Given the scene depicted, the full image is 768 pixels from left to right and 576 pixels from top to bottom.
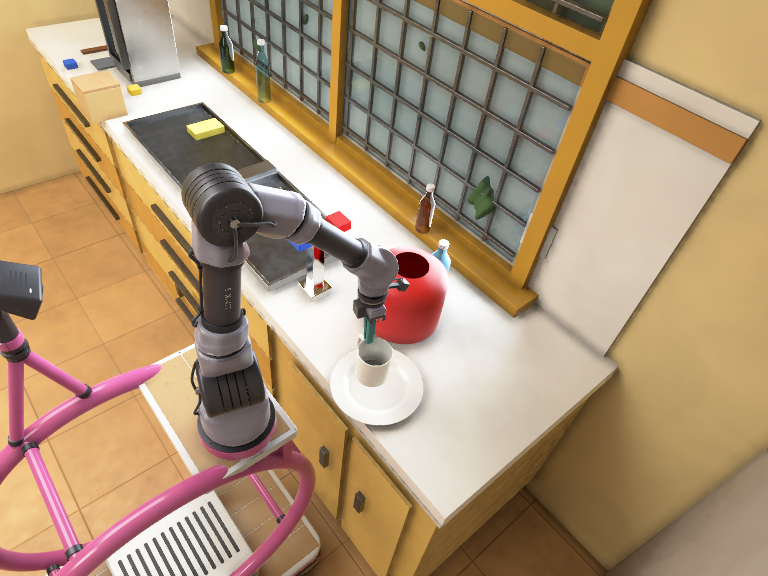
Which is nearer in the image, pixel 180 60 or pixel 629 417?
pixel 629 417

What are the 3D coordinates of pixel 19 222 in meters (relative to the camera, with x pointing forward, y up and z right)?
(3.110, 0.378, -2.105)

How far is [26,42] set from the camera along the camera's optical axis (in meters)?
2.88

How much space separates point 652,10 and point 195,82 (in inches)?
82.20

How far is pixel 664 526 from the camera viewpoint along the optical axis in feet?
5.83

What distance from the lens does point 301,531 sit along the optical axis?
1915 mm

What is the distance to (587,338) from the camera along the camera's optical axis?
5.510 ft

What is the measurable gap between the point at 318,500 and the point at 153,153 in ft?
5.05

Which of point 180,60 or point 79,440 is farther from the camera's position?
point 180,60

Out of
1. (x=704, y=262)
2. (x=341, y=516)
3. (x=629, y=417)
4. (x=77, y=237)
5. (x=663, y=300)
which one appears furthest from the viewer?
(x=77, y=237)

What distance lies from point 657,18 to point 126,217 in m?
2.52

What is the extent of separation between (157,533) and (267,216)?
1406 mm

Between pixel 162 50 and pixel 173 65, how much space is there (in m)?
0.09

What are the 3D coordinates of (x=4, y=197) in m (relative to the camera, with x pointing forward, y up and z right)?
(3.243, 0.545, -2.286)

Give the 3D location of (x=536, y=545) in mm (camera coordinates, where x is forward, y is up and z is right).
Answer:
(2153, -1029, 610)

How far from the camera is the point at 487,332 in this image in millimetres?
1683

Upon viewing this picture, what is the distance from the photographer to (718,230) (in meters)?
1.25

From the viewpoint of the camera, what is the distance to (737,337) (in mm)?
1321

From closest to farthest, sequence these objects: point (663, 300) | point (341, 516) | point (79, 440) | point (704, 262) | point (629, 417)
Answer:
1. point (704, 262)
2. point (663, 300)
3. point (629, 417)
4. point (341, 516)
5. point (79, 440)

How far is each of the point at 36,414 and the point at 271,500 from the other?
125.9cm

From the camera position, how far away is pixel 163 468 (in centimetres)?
221.1

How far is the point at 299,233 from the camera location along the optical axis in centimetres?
95.6

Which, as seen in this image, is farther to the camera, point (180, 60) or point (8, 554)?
point (180, 60)
